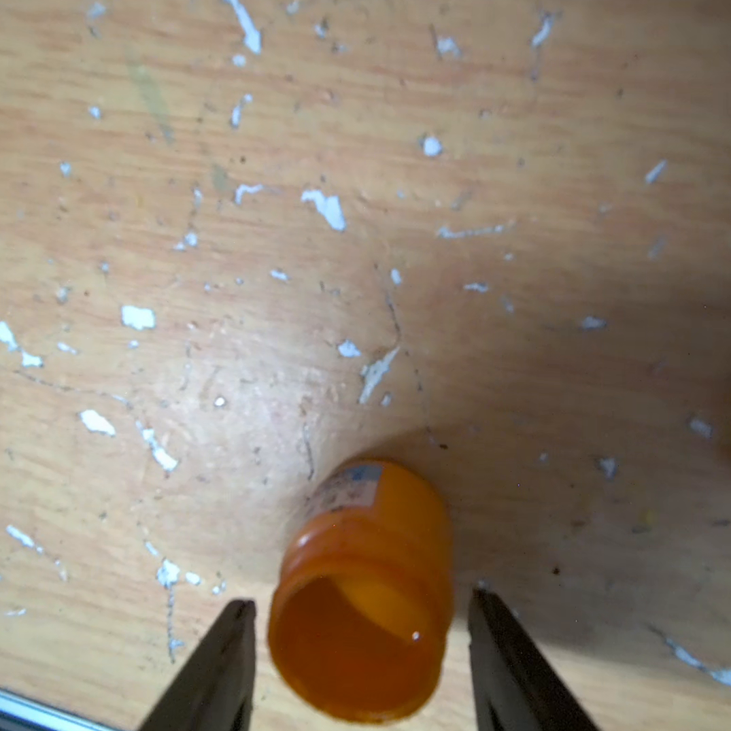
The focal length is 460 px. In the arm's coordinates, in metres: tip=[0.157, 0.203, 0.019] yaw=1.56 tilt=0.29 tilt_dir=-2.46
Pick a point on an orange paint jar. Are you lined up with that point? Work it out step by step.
Orange paint jar: pixel (367, 540)
Going straight down, the gripper lands at: (365, 571)
Error right in the image ≈ 0.004 m
Error up in the image ≈ 0.025 m
Image right, in the arm's axes = (cos(yaw), sin(yaw)) = (cos(1.56), sin(1.56)) = (0.011, 1.000)
Image up, in the arm's axes = (-sin(yaw), cos(yaw)) = (-1.000, 0.011)
Move = error right × image right + error up × image up = 0.004 × (0.011, 1.000) + 0.025 × (-1.000, 0.011) = (-0.025, 0.004) m
Target = tip + move = (0.157, 0.203) + (-0.025, 0.004) = (0.132, 0.207) m
Length of the move = √((-0.025)² + 0.004²) = 0.025 m
Lined up (within 0.02 m)? 0.025 ≥ 0.02, so no
